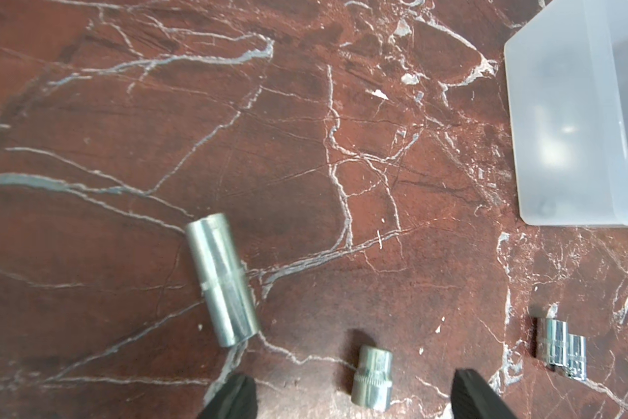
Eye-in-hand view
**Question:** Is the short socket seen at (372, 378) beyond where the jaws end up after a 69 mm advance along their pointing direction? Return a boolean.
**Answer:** False

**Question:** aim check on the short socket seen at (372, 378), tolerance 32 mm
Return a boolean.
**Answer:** False

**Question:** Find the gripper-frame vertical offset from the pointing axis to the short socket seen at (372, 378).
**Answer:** Down: 49 mm

